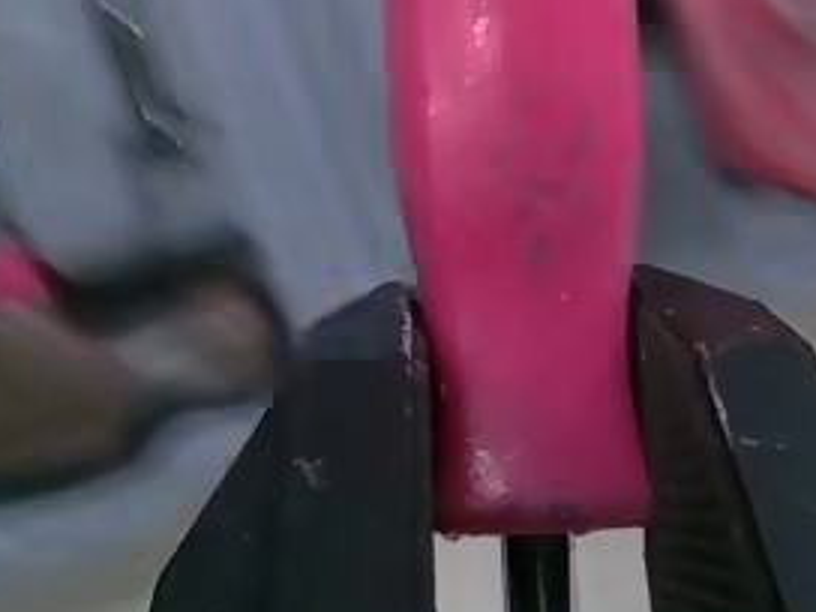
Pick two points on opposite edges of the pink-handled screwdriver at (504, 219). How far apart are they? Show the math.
Actual size ≈ 1.8 cm
Edge pixels: (405, 225), (638, 212)
Size in pixels = √((638 - 405)² + (225 - 212)²) = 233 px
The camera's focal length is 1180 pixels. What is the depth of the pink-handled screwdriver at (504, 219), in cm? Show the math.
Depth = focal length · actual size / size in pixels = 1180 · 1.8 / 233 = 9.1 cm
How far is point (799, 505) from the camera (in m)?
0.07
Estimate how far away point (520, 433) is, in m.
0.09
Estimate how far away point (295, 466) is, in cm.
7.2
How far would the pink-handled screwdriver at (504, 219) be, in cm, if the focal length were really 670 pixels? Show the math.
Depth = focal length · actual size / size in pixels = 670 · 1.8 / 233 = 5.2 cm
